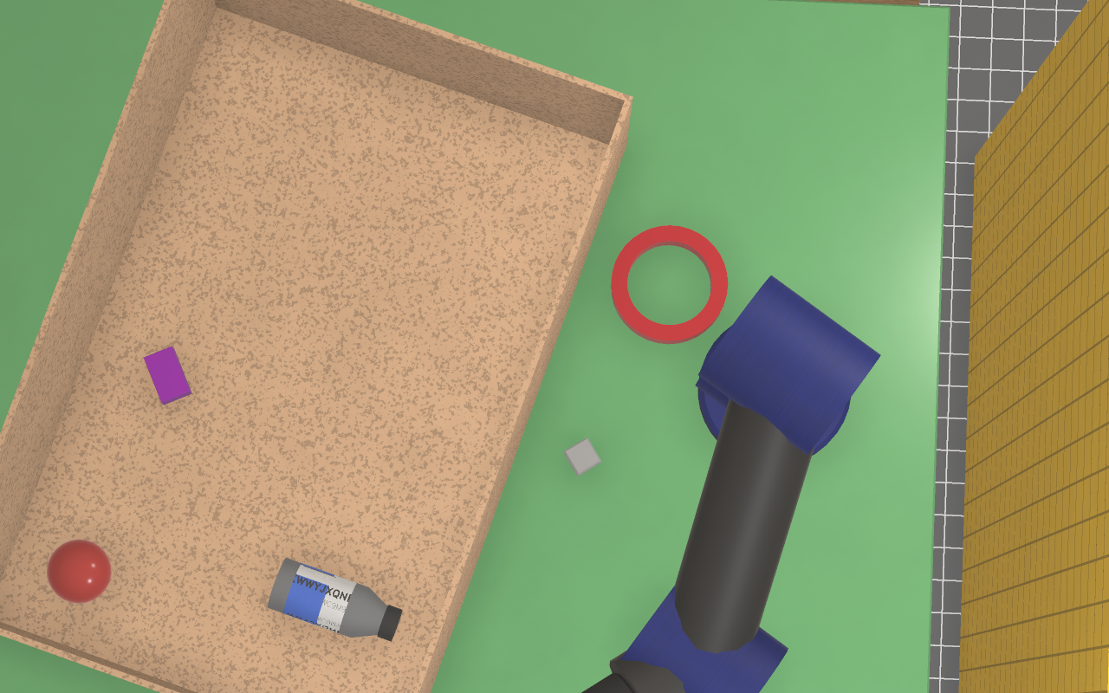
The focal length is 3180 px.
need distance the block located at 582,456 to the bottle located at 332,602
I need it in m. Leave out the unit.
0.26
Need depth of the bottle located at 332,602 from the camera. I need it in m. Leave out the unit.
2.79
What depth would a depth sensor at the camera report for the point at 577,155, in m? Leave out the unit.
2.89
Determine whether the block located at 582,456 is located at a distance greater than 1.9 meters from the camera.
Yes
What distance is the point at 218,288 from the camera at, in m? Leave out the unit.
2.87
